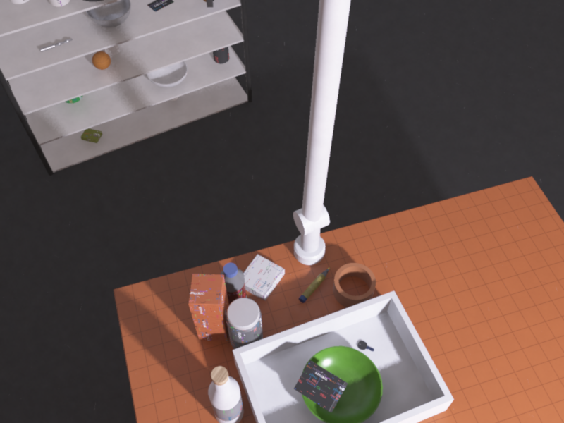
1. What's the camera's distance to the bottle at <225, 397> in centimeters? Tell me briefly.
114 cm.
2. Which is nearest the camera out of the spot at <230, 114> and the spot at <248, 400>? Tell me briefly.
The spot at <248, 400>, I think.
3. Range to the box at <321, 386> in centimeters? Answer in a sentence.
The camera is 123 cm from the box at <321, 386>.
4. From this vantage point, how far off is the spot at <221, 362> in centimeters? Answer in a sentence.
That's 135 cm.
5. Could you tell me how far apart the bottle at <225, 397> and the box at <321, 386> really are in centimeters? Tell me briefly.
~21 cm
